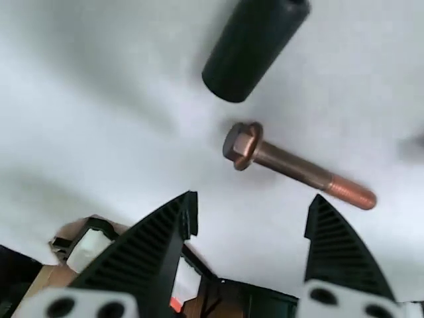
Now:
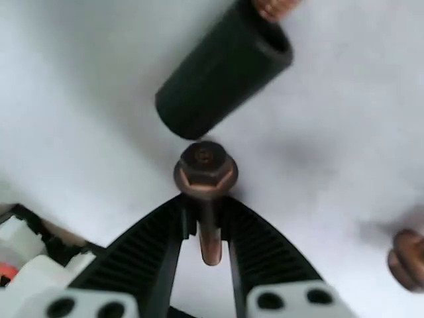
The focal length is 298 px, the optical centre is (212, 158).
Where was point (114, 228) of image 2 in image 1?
hidden
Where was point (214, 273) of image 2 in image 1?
[264, 228]
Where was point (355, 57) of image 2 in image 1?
out of view
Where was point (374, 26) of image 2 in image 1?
out of view
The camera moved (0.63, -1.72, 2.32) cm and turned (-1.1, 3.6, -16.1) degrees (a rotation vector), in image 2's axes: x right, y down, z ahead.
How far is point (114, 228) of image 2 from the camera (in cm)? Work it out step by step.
Match in image 1: hidden, so can't triangulate
Estimated depth ≈ 16.5 cm
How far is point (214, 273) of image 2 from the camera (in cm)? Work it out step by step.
Match in image 1: (264, 228)
Lens distortion: small
Without the rotation = (264, 228) rotated by (1.1, -3.6, 16.1) degrees = (225, 231)
Parallax in y = 231 − 273 = -42 px
Pixels from centre = 231 − 158 = 73 px
Depth = (focal length × move down − pixels from centre × move ahead) ÷ parallax = (298 × (-1.72) − 73 × 2.32) ÷ (-42) = (-512.56 − 169.36) ÷ (-42) = -681.92 ÷ (-42) = 16.2 cm
